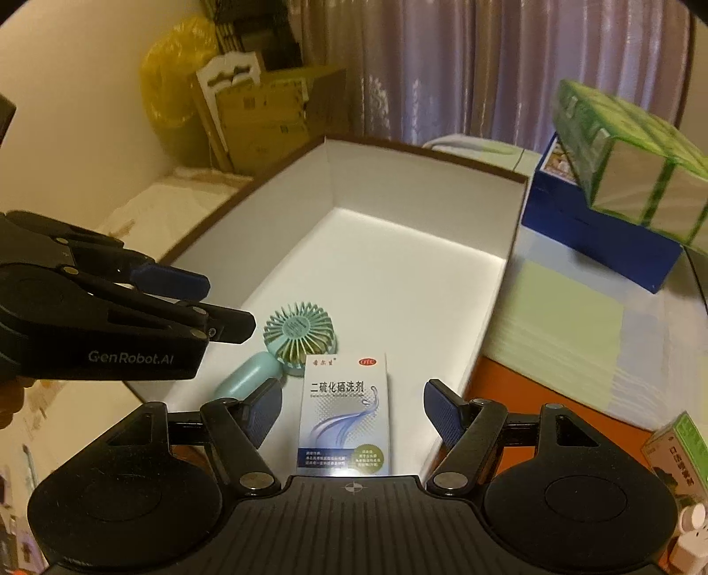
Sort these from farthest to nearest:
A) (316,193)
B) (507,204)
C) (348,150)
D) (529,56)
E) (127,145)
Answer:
(127,145), (529,56), (316,193), (348,150), (507,204)

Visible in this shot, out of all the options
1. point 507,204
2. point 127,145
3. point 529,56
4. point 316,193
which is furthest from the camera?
point 127,145

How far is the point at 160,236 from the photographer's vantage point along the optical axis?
3.175 feet

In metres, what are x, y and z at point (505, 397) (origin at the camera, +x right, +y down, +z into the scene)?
(0.139, 0.084, 0.270)

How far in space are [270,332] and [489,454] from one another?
245 mm

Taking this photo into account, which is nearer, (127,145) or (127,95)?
(127,95)

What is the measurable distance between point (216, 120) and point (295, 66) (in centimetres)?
76.1

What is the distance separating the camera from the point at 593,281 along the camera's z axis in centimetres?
33.8

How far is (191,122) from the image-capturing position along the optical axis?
3.613 ft

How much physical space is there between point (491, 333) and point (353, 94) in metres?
1.612

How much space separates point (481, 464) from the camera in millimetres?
62

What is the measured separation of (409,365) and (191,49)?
1361 millimetres

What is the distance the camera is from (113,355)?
0.258 ft

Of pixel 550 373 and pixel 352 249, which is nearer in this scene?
pixel 550 373

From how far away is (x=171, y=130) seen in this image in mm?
1144

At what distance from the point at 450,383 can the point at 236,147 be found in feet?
3.862

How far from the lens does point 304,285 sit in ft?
1.206

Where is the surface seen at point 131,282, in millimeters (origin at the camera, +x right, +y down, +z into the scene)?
(-125, -13, 156)

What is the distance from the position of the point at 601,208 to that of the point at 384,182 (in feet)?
0.858

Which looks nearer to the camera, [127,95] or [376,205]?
[376,205]

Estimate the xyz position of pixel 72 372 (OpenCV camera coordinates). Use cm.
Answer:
(-7.9, 1.9, 6.7)

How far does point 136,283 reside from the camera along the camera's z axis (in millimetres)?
158

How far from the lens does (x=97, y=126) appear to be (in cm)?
88.1
